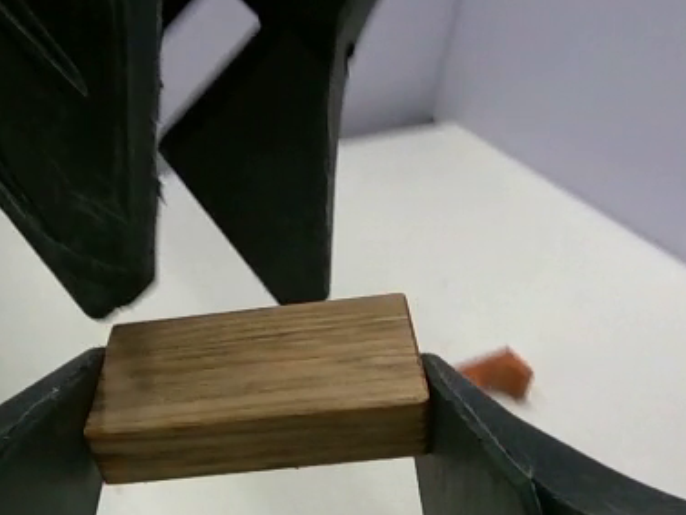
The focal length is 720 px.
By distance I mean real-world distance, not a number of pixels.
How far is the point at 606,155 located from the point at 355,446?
0.79 m

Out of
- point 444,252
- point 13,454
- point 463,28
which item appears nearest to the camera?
point 13,454

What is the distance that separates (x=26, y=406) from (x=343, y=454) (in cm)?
5.4

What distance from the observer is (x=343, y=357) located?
0.13 metres

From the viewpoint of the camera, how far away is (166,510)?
444 mm

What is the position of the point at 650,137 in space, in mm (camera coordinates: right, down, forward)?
(326, -127, 787)

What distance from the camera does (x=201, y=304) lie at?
2.039 feet

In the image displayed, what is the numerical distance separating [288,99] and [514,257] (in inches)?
22.88

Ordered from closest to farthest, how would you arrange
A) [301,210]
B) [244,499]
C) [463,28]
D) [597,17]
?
[301,210] < [244,499] < [597,17] < [463,28]

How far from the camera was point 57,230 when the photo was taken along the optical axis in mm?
103

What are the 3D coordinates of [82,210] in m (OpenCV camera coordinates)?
(-0.038, -0.007, 0.102)

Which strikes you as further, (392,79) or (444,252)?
(392,79)

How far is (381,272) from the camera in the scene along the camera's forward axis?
2.285 ft

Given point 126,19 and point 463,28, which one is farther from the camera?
point 463,28

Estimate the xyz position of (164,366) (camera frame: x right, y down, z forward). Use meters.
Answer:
(-0.033, 0.020, 0.127)

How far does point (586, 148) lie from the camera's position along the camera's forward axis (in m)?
0.86

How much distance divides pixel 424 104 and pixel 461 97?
6.3 centimetres

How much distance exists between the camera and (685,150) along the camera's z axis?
0.76 metres

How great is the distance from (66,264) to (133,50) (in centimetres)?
3.3

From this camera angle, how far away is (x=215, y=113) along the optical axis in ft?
0.67

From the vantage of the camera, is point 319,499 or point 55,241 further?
point 319,499

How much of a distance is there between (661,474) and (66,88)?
53.1 centimetres

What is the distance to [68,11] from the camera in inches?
4.07
